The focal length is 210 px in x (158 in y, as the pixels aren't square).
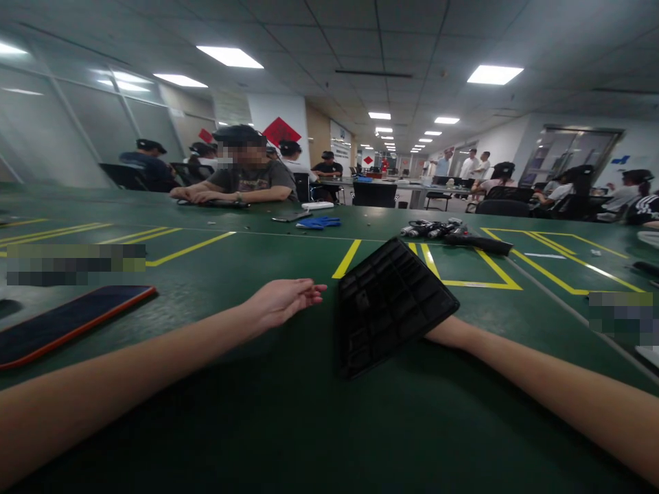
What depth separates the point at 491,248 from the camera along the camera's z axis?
0.54 meters

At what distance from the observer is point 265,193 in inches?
50.33

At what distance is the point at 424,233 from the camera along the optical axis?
2.225 ft

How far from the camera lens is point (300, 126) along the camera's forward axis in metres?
5.44

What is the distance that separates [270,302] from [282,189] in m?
1.20

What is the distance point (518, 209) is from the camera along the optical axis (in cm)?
131.4

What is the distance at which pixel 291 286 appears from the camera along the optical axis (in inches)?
13.18

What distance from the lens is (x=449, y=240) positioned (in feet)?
1.97

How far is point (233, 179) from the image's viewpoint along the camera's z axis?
150.6 centimetres

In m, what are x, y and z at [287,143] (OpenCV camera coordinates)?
(-0.418, -1.488, 2.506)

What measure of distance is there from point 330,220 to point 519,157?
7704 mm

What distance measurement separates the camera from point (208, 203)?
121.5cm

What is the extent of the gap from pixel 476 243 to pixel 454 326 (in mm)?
468

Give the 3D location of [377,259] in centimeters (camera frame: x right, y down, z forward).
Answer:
(8.5, 3.1, 36.8)

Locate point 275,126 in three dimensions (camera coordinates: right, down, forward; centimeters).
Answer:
(-119.9, -386.7, 567.1)
